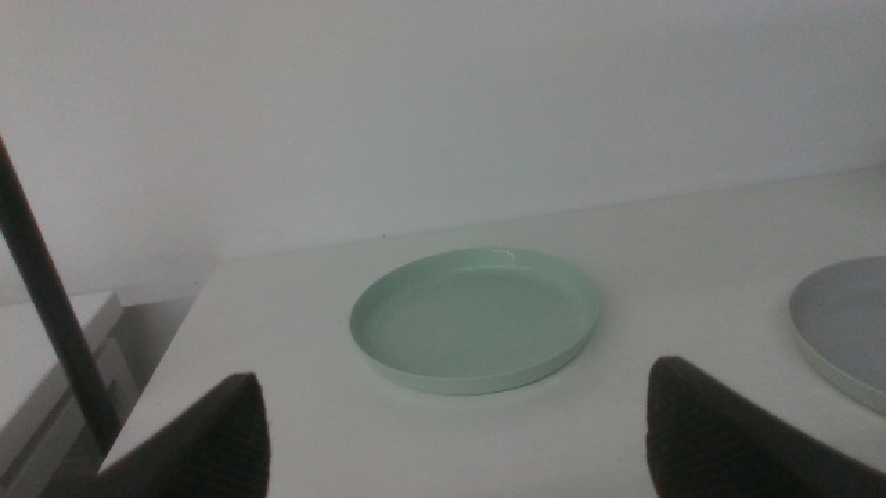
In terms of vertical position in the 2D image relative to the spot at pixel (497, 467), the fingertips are further up.
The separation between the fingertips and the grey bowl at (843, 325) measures 375 mm.
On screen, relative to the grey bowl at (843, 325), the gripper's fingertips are lower.
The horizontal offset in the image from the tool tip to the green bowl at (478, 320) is 22 mm to the right.
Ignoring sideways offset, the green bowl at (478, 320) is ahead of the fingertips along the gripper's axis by 313 mm.
